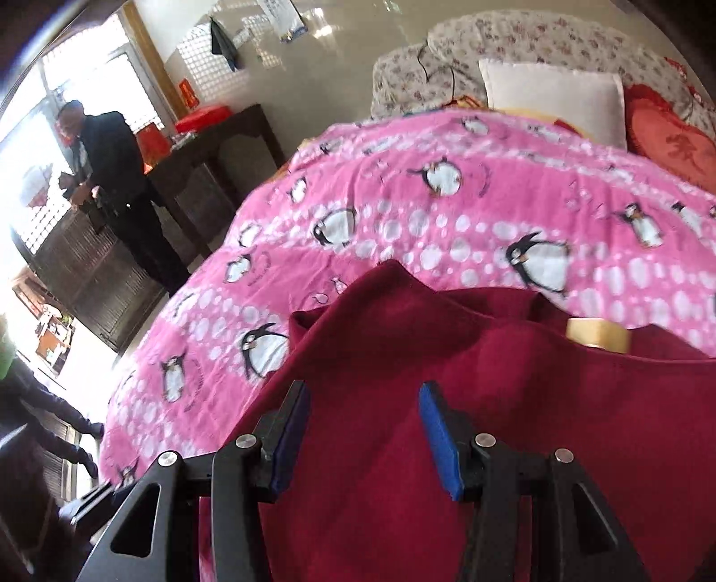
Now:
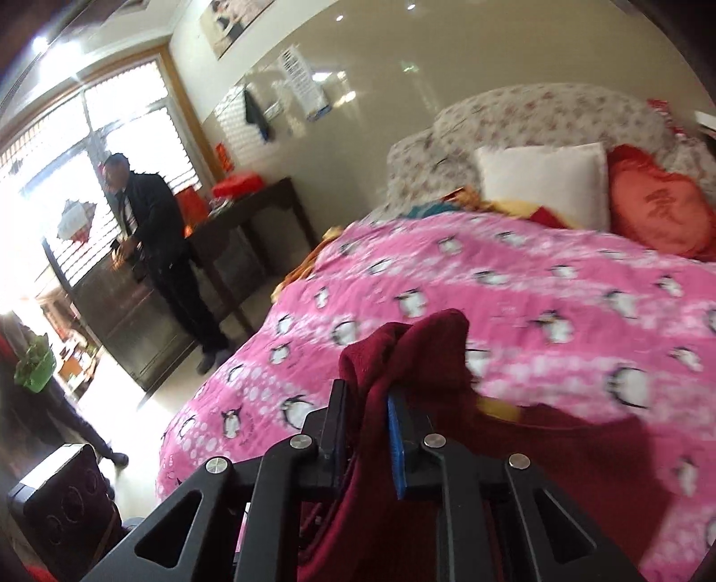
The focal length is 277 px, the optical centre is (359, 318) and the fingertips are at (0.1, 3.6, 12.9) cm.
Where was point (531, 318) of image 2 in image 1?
[613, 210]
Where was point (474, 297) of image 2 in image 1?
[530, 175]
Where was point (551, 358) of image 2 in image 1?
[649, 265]
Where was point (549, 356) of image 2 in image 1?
[646, 261]
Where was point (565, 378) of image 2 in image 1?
[671, 293]
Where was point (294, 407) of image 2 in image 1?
[259, 344]
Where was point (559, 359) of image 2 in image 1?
[658, 267]
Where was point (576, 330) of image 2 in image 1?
[663, 233]
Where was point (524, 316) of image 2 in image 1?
[605, 204]
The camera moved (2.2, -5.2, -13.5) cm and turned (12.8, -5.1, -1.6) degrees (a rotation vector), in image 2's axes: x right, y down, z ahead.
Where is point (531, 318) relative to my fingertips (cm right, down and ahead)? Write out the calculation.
Match in image 1: (613, 210)
Lens distortion: too large to triangulate
Estimated depth ≈ 26.8 cm
Right of the camera ≈ 19.4 cm
Down from the camera ≈ 0.1 cm
From the fingertips = (right, down, depth) − fingertips = (19.4, 0.1, 26.8) − (0.1, 3.6, 12.9) = (19.3, -3.5, 13.9) cm
Would the fingertips close on that exact spot? no
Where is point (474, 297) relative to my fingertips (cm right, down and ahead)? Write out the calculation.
Match in image 1: (530, 175)
Lens distortion: too large to triangulate
Estimated depth ≈ 31.8 cm
Right of the camera ≈ 14.1 cm
Down from the camera ≈ -2.6 cm
From the fingertips = (right, down, depth) − fingertips = (14.1, -2.6, 31.8) − (0.1, 3.6, 12.9) = (14.0, -6.2, 18.9) cm
Would the fingertips close on that exact spot? no
